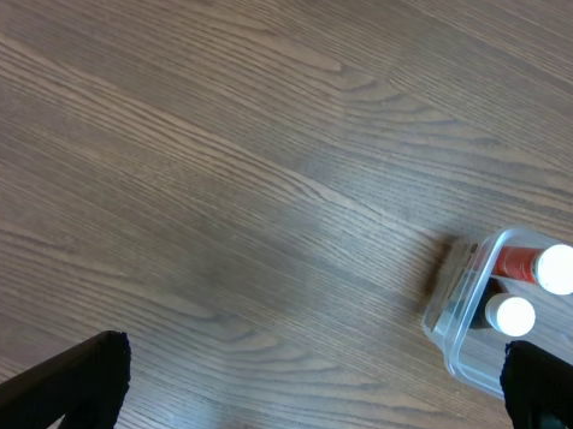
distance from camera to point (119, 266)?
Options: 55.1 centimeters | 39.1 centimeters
39.1 centimeters
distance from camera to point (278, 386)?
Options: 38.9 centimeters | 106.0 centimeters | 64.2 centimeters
38.9 centimeters
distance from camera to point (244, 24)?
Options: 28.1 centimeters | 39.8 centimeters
39.8 centimeters
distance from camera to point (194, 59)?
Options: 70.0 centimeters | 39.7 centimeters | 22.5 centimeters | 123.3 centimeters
39.7 centimeters
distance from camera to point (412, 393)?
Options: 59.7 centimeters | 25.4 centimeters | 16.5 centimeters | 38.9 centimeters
38.9 centimeters
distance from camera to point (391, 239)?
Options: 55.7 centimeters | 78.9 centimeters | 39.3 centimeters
39.3 centimeters
